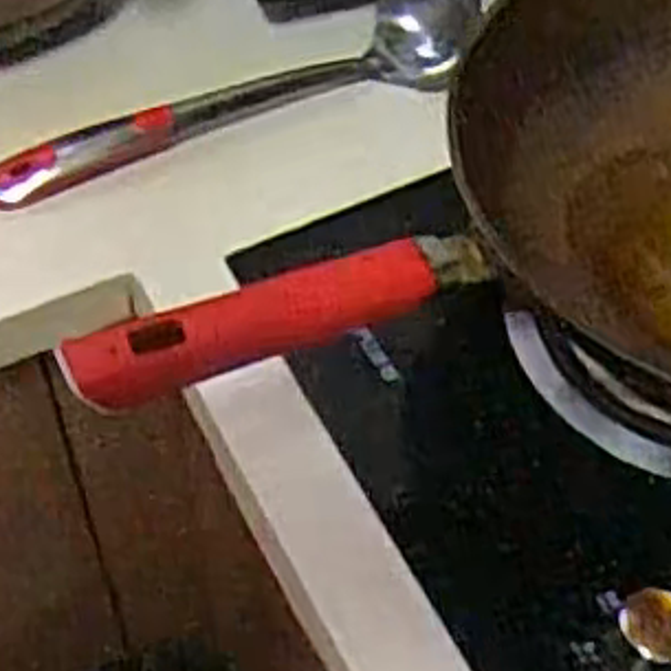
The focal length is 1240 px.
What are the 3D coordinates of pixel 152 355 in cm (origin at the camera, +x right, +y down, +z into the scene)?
(-8.0, 0.9, 54.5)

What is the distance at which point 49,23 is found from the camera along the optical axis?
80.3 centimetres

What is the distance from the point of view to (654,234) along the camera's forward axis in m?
0.795

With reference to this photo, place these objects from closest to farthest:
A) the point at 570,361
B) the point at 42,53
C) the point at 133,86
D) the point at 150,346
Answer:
the point at 150,346
the point at 570,361
the point at 42,53
the point at 133,86

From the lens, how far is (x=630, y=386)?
28.43 inches

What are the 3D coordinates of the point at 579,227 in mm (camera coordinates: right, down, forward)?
(155, -69, 794)

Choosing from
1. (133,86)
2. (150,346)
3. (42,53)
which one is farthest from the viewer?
(133,86)

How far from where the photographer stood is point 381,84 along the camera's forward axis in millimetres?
877

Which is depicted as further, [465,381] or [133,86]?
[133,86]

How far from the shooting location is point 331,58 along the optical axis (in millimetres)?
867

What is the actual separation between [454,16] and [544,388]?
0.945 ft

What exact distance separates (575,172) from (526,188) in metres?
0.032

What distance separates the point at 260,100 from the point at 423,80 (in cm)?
12.0

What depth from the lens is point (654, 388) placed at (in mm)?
720

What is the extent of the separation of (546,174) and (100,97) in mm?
361

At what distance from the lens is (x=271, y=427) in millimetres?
697

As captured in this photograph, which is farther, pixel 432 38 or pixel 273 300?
pixel 432 38

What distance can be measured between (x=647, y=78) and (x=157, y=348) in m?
0.377

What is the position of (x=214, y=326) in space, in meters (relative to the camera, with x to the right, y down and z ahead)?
(-0.053, -0.004, 0.542)

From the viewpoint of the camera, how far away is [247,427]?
698mm

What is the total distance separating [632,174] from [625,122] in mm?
33

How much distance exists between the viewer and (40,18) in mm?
794
